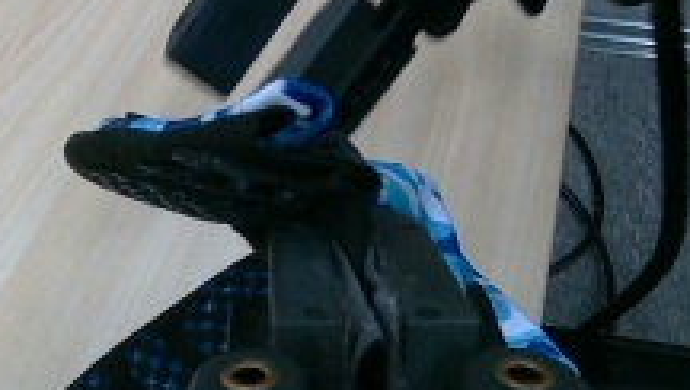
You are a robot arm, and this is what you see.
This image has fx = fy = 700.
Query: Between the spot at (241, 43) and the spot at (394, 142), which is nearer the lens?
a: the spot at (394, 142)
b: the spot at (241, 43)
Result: b: the spot at (241, 43)
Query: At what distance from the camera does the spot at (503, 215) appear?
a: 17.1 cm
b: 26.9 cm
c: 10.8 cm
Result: b: 26.9 cm
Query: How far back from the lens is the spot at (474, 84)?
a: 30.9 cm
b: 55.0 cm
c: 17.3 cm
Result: a: 30.9 cm
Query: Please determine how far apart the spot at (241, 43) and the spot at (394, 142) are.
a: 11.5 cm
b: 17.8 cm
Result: a: 11.5 cm
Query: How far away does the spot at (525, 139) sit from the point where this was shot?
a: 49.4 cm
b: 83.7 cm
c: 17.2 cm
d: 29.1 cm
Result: d: 29.1 cm
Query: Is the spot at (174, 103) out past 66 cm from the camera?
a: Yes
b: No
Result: b: No
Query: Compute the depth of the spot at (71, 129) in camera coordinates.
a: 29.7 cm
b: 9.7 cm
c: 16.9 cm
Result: a: 29.7 cm
